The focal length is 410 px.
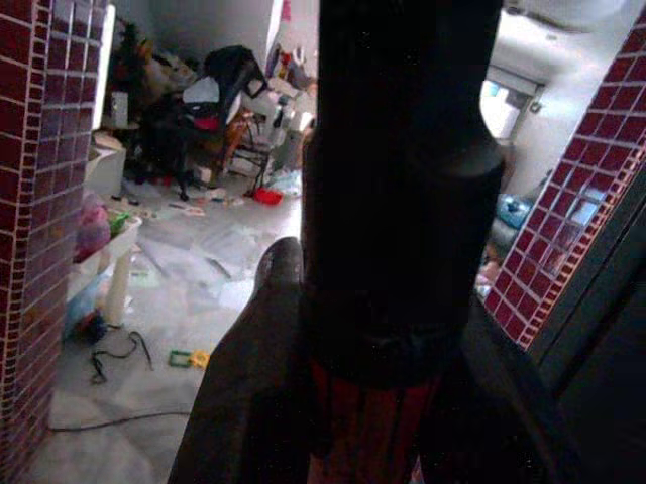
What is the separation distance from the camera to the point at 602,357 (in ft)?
2.353

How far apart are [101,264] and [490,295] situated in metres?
0.948

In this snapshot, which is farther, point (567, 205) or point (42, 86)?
point (567, 205)

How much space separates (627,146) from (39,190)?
935mm

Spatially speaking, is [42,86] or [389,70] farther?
[42,86]

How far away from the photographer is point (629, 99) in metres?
0.687

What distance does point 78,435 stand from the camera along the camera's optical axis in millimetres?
1006

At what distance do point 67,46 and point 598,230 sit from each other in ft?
2.855

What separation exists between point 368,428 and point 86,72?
77.8 centimetres

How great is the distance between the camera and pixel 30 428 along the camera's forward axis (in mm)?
867

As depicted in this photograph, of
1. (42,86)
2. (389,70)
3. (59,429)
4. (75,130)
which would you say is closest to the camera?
(389,70)

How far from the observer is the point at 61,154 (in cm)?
65.9

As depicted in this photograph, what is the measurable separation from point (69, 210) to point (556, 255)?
0.886m

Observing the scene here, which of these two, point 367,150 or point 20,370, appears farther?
point 20,370

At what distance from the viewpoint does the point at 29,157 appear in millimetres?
590

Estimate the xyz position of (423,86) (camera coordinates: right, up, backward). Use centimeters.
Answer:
(1.2, 1.9, -5.1)

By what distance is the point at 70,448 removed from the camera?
3.191 ft

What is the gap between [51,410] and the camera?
1.037 meters

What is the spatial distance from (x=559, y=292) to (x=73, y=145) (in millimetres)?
874

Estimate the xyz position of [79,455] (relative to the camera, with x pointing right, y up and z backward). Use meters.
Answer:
(-0.570, -0.501, -0.962)

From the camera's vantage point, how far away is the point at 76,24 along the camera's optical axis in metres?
0.601

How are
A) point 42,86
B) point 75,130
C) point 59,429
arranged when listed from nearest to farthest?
point 42,86 < point 75,130 < point 59,429

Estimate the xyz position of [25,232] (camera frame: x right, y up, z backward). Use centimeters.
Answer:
(-45.5, 1.4, -63.0)
